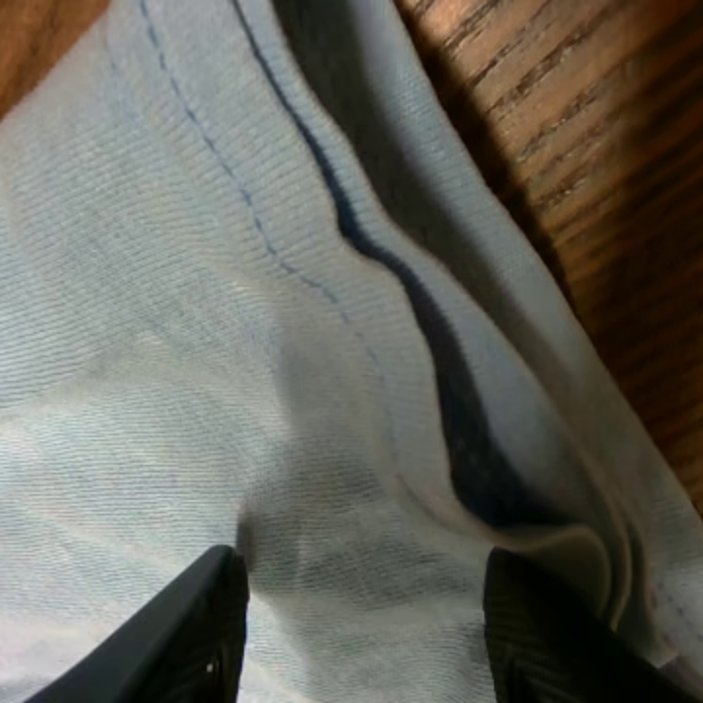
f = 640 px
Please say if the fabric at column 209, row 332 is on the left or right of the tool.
left
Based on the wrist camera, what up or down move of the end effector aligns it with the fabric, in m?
0.04 up
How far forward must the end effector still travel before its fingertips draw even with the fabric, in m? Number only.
0.01
